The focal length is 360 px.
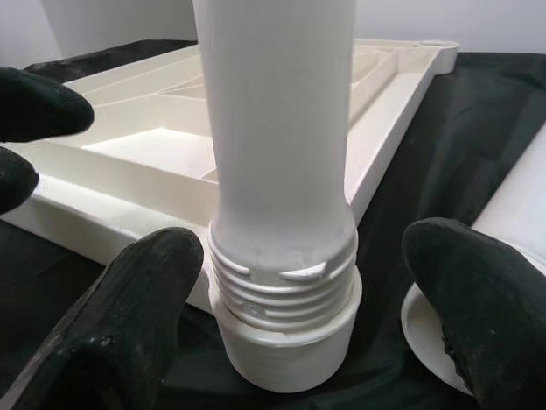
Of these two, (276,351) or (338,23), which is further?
(276,351)

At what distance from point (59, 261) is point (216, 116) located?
137 mm

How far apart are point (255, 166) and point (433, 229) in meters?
0.047

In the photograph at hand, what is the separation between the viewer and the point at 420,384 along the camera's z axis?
111 millimetres

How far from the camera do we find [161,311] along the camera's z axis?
69 millimetres

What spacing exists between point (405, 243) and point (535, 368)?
0.041m

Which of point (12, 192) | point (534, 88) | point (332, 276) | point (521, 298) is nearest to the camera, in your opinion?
point (521, 298)

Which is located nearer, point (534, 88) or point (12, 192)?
point (12, 192)

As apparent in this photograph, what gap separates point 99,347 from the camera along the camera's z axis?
0.181ft

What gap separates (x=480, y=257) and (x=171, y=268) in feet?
0.214

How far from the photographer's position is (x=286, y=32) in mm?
65

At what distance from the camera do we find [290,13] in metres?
0.063

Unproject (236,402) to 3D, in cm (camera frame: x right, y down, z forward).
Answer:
(-1.1, 6.2, 11.2)

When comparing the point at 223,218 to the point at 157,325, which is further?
the point at 223,218

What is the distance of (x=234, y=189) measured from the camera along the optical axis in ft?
0.282

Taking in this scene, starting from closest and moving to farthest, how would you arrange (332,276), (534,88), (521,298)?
(521,298) → (332,276) → (534,88)

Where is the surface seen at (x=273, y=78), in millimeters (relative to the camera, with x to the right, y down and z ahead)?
(0, -24, 68)

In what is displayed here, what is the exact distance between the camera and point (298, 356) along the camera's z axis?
10.1 cm

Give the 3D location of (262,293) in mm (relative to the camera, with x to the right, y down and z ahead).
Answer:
(-3, 23, 93)

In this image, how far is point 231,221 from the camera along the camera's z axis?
9.2cm

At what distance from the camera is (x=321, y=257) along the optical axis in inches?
3.57

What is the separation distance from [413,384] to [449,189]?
13.7cm

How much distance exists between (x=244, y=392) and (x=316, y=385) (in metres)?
0.023
